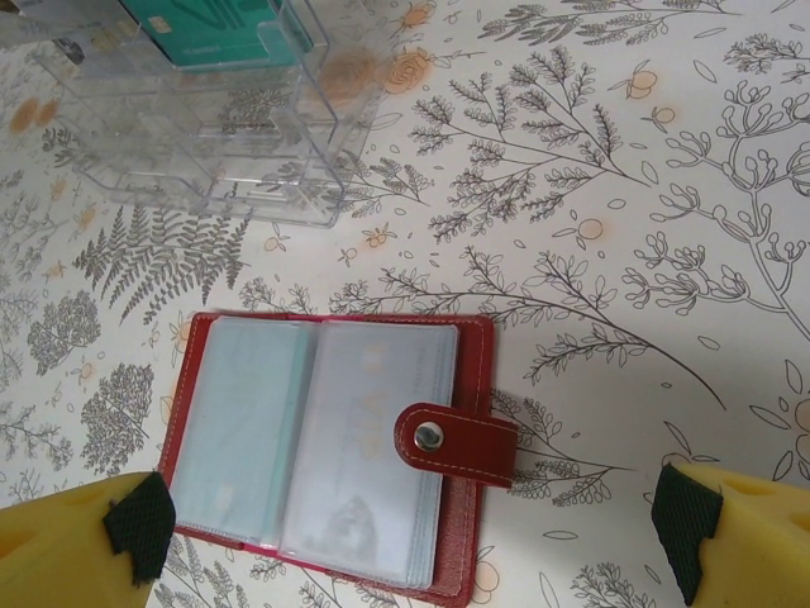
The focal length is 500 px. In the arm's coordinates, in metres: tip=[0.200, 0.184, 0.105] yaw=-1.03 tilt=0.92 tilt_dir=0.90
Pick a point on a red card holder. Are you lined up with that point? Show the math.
Red card holder: pixel (332, 443)
Going straight down, the gripper lands at: (525, 498)
Gap right in the image ≈ -0.072 m
Gap up in the image ≈ 0.022 m
Image right, in the arm's axes = (cos(yaw), sin(yaw)) = (cos(-1.03), sin(-1.03)) = (0.515, -0.857)
Image up, in the arm's axes = (-sin(yaw), cos(yaw)) = (0.857, 0.515)
Move = gap right × image right + gap up × image up = -0.072 × (0.515, -0.857) + 0.022 × (0.857, 0.515) = (-0.018, 0.073) m
Goal = tip + move = (0.200, 0.184) + (-0.018, 0.073) = (0.182, 0.257) m
Length of the move = √((-0.018)² + 0.073²) = 0.075 m
Lined up (within 0.02 m)? 0.075 ≥ 0.02, so no
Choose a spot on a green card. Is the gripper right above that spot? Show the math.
Green card: pixel (203, 25)
Going straight down, the gripper lands at: (525, 498)
Gap right in the image ≈ -0.107 m
Gap up in the image ≈ 0.202 m
Image right, in the arm's axes = (cos(yaw), sin(yaw)) = (cos(-1.03), sin(-1.03)) = (0.515, -0.857)
Image up, in the arm's axes = (-sin(yaw), cos(yaw)) = (0.857, 0.515)
Move = gap right × image right + gap up × image up = -0.107 × (0.515, -0.857) + 0.202 × (0.857, 0.515) = (0.118, 0.196) m
Goal = tip + move = (0.200, 0.184) + (0.118, 0.196) = (0.318, 0.380) m
Length of the move = √(0.118² + 0.196²) = 0.229 m
Lined up (within 0.02 m)? 0.229 ≥ 0.02, so no
